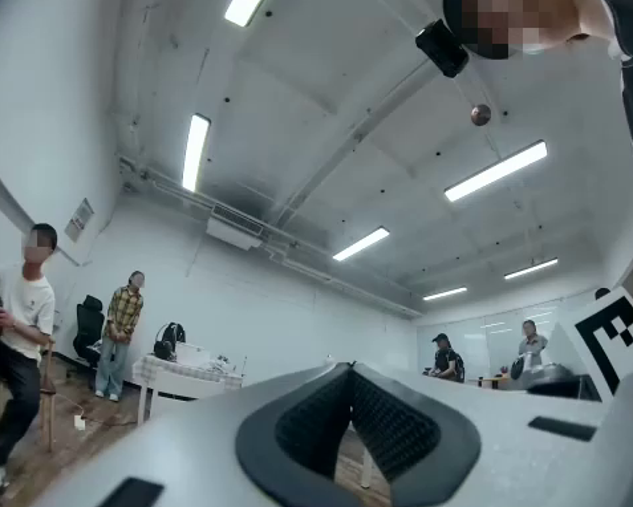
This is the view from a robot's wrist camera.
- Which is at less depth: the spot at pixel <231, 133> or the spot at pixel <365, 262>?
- the spot at pixel <231, 133>
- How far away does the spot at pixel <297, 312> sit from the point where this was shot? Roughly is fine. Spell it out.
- fourteen feet
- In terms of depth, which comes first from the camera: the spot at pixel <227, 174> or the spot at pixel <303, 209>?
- the spot at pixel <227, 174>
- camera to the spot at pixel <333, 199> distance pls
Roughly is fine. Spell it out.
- twelve feet
